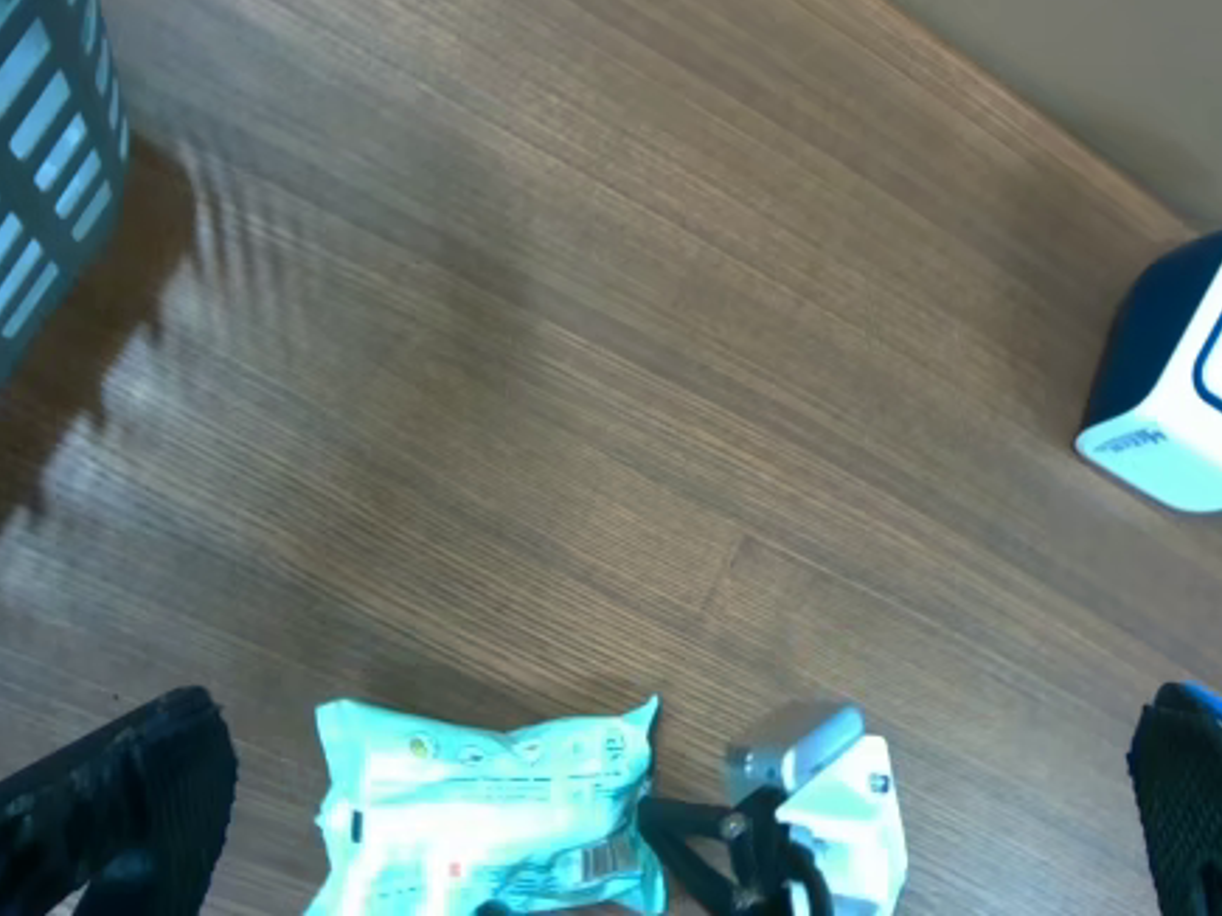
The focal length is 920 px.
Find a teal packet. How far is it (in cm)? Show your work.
Pixel: (476, 816)
Edge pixels: (320, 808), (635, 805)
Span in the image = √((635 − 320)² + (808 − 805)²) = 315 px
Actual span ≈ 11.2 cm
Distance = focal length × actual span / span in the image = 920 × 11.2 / 315 = 32.7 cm
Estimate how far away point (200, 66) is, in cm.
35.6
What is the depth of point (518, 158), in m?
0.39
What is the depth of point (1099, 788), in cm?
42.6
